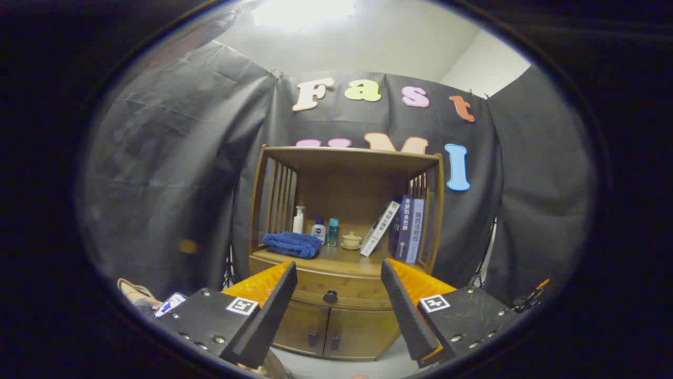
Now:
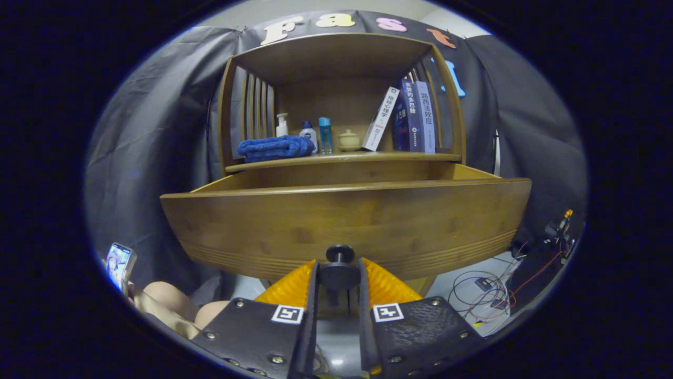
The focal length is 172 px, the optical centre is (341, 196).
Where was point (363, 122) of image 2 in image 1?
[366, 222]
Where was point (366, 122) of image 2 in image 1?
[369, 224]
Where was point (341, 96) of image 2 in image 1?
[353, 195]
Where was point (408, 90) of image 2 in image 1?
[406, 207]
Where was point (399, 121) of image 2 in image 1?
[394, 231]
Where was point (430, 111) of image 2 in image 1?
[419, 229]
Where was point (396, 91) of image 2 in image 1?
[396, 206]
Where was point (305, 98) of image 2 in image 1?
[323, 191]
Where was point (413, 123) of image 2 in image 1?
[402, 238]
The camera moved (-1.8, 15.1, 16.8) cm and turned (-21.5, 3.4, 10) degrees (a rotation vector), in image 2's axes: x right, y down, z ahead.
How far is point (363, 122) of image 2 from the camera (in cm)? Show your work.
Match in image 1: (366, 222)
Lens distortion: too large to triangulate
Depth by eye ~ 60.6 cm
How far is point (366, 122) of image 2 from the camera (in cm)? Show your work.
Match in image 1: (369, 224)
Lens distortion: too large to triangulate
Depth by eye ~ 60.6 cm
